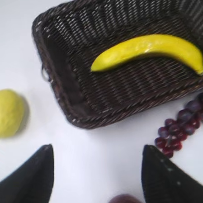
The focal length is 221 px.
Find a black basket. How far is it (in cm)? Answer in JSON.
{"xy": [60, 91], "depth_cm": 32.9}
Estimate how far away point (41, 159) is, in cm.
9.7
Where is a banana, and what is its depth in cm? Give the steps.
Position in the image: (150, 49)
Edges: (103, 52), (202, 55)
Size in pixels = √((202 - 103)² + (55 - 52)²) = 99 px
Real size ≈ 16.8 cm
Distance from the camera = focal length · real size / size in pixels = 221 · 16.8 / 99 = 37.5 cm
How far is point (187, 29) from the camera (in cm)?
42.5
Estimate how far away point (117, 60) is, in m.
0.37
